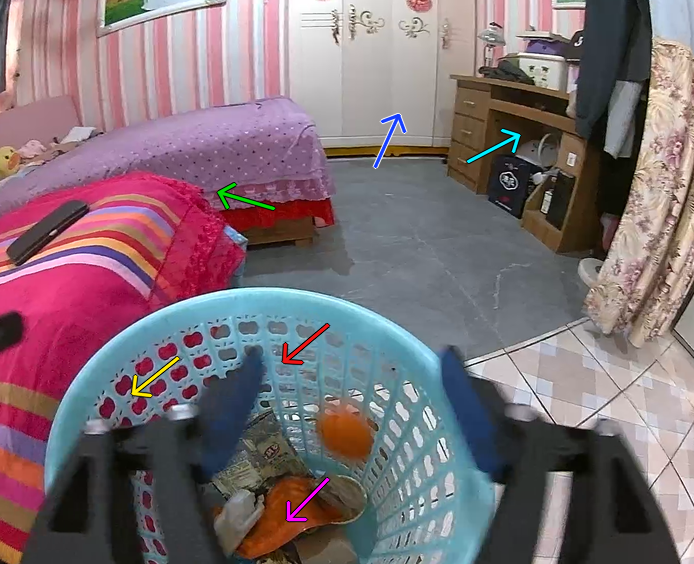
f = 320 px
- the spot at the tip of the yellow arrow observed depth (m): 0.19
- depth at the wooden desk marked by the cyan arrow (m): 1.58
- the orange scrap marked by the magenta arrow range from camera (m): 0.23
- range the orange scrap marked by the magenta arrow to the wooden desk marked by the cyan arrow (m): 2.08
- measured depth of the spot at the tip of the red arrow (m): 0.26
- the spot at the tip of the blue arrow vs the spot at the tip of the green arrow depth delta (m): 1.29
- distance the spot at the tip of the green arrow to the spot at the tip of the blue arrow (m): 1.87
